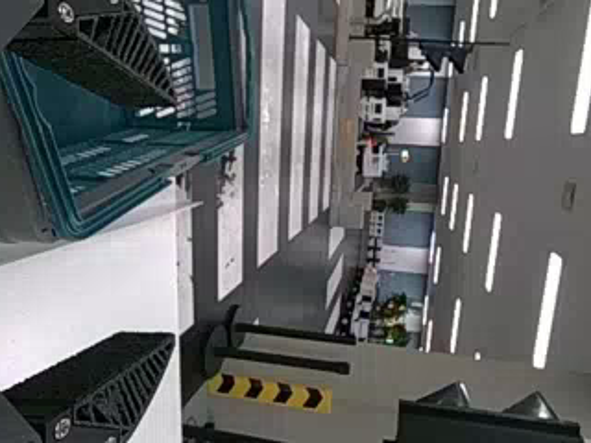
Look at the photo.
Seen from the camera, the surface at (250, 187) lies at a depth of 301 cm.
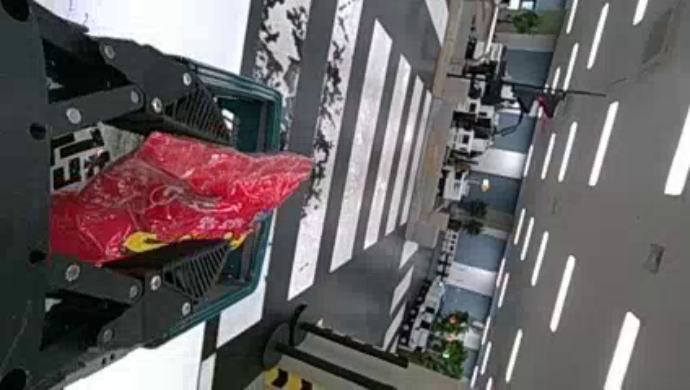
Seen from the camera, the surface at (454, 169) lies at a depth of 873 cm.
